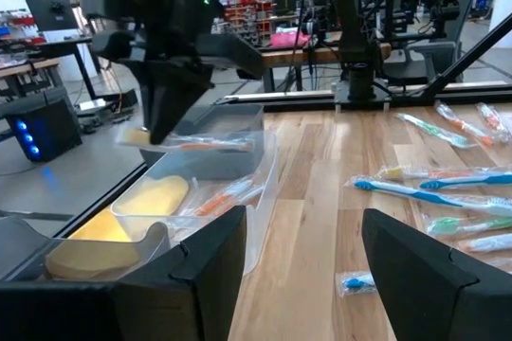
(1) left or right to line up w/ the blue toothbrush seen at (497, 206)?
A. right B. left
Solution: A
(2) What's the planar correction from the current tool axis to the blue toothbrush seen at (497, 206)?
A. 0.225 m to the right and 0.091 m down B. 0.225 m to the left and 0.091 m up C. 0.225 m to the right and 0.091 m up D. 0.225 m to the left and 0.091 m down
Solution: A
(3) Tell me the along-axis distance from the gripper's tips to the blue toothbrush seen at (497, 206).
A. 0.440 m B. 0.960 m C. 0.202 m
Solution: C
